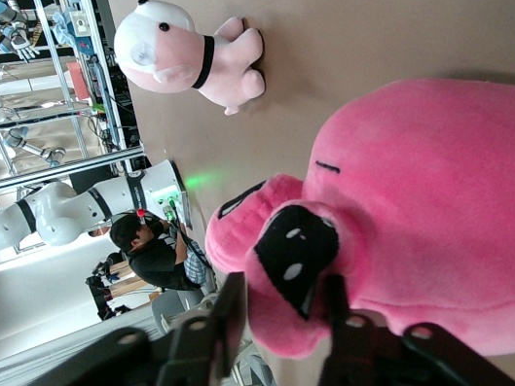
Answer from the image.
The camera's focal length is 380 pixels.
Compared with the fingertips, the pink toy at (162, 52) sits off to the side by 16cm left.
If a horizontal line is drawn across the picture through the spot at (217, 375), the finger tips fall above it.
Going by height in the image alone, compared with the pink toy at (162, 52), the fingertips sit lower.
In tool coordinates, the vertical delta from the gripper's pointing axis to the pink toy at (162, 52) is 14cm up.
